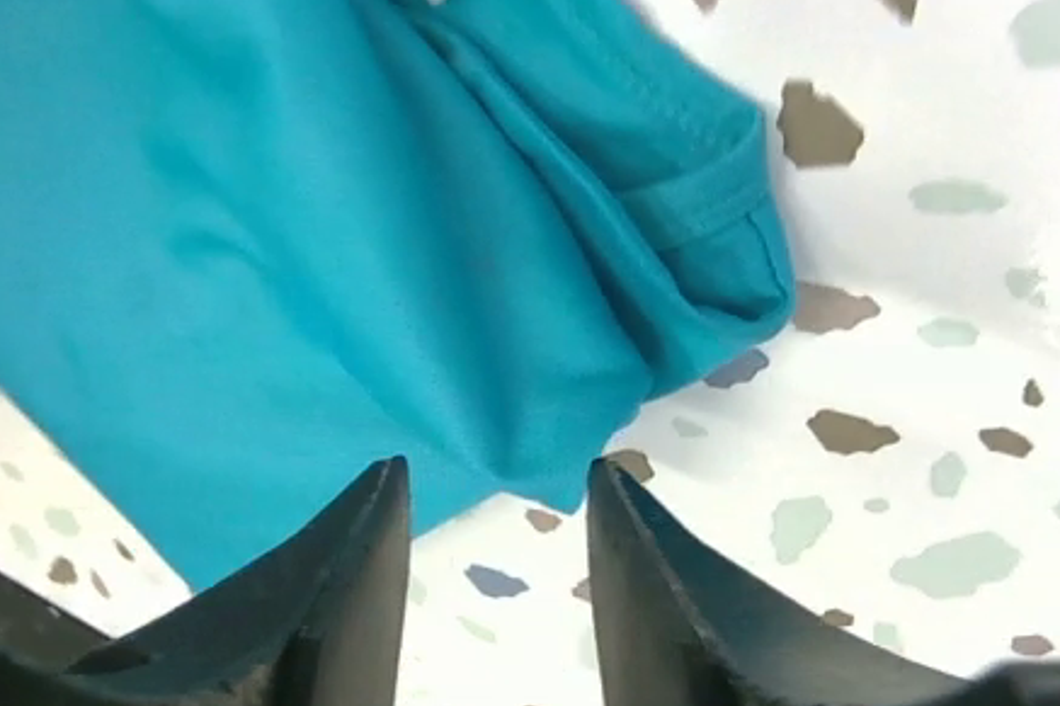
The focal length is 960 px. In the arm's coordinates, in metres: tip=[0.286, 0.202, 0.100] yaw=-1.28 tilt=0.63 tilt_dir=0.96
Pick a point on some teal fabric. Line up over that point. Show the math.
Teal fabric: at (272, 221)
Going straight down, the gripper lands at: (619, 349)
Offset right in the image: about -0.072 m
Offset up in the image: about 0.025 m
Image right, in the arm's axes = (cos(yaw), sin(yaw)) = (cos(-1.28), sin(-1.28)) = (0.287, -0.958)
Image up, in the arm's axes = (-sin(yaw), cos(yaw)) = (0.958, 0.287)
Move = offset right * image right + offset up * image up = -0.072 * (0.287, -0.958) + 0.025 * (0.958, 0.287) = (0.003, 0.076) m
Target = tip + move = (0.286, 0.202) + (0.003, 0.076) = (0.289, 0.278) m
Length of the move = sqrt(0.003^2 + 0.076^2) = 0.076 m
Lined up before moving (within 0.02 m)? 0.076 >= 0.02, so no
